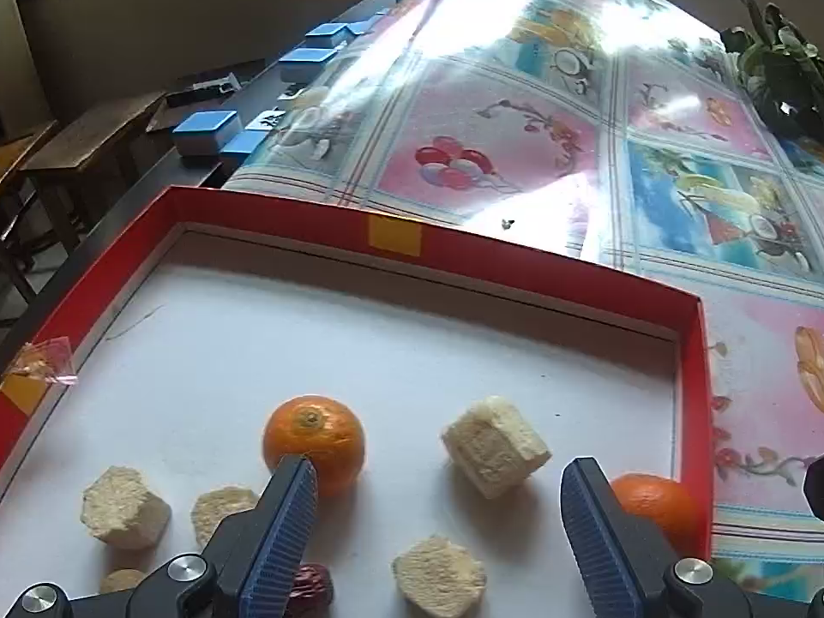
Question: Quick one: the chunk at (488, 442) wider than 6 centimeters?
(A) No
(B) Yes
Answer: A

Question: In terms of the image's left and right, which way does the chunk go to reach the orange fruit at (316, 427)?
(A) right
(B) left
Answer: B

